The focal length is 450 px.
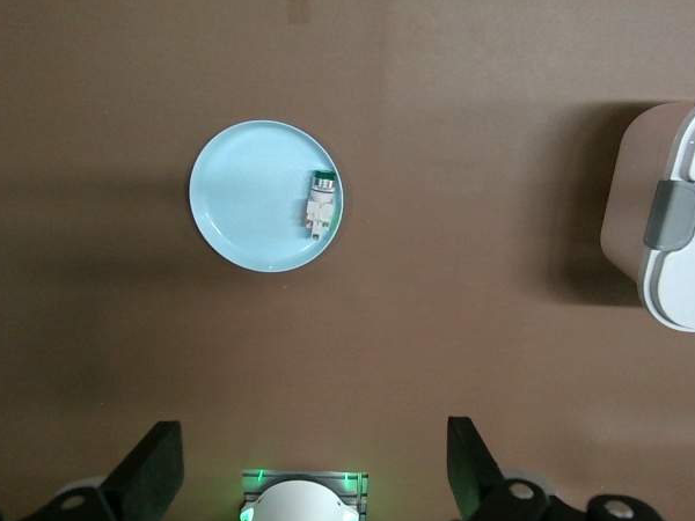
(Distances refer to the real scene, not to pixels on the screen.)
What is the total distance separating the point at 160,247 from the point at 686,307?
590 mm

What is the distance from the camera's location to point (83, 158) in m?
0.540

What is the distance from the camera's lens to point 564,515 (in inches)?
4.02

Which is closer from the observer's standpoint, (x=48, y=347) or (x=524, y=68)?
(x=524, y=68)

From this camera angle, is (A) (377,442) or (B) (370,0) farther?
(A) (377,442)

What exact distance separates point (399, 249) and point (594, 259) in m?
0.255

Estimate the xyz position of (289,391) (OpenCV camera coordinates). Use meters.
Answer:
(-0.085, 0.190, 0.650)

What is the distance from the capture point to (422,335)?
2.028ft

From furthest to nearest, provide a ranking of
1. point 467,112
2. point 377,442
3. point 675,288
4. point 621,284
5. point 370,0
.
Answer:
point 377,442 → point 621,284 → point 467,112 → point 370,0 → point 675,288

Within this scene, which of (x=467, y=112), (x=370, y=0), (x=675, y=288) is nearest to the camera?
(x=675, y=288)

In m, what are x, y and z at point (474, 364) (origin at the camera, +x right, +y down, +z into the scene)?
(0.179, 0.146, 0.632)

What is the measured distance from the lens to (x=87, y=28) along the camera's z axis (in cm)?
49.2

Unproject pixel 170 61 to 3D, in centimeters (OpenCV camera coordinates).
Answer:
(-20.0, -22.5, 50.4)

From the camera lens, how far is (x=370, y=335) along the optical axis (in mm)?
618

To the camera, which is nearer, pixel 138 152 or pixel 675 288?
pixel 675 288

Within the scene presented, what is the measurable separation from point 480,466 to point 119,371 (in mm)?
644

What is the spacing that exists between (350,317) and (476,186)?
0.773ft

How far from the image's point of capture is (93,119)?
20.66 inches

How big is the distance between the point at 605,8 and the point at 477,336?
0.414 m

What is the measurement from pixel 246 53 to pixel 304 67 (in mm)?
66

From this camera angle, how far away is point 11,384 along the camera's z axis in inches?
25.50

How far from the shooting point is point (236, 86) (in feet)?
1.679

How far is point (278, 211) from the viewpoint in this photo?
21.94 inches
